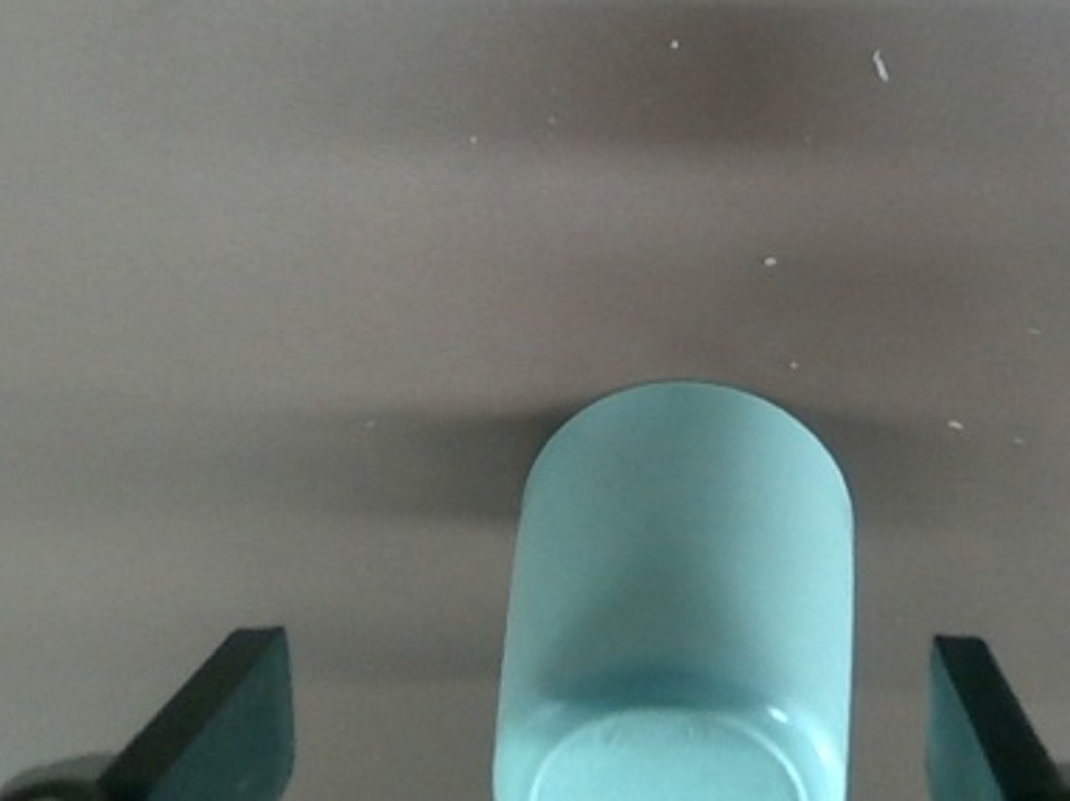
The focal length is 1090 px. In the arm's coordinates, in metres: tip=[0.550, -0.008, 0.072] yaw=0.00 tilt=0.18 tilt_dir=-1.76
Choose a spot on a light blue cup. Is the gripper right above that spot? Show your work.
Light blue cup: at (670, 754)
Going straight down, the gripper lands at: (622, 662)
Error right in the picture ≈ 0.007 m
Error up in the picture ≈ -0.010 m
Picture right, in the arm's axes = (cos(yaw), sin(yaw)) = (cos(0.00), sin(0.00)) = (1.000, 0.000)
Picture up, in the arm's axes = (-sin(yaw), cos(yaw)) = (0.000, 1.000)
Move = error right × picture right + error up × picture up = 0.007 × (1.000, 0.000) + (-0.010) × (0.000, 1.000) = (0.007, -0.010) m
Goal = tip + move = (0.550, -0.008) + (0.007, -0.010) = (0.557, -0.018) m
Distance to move = √(0.007² + (-0.010)²) = 0.012 m
Lined up (within 0.02 m)? 0.012 < 0.02, so yes
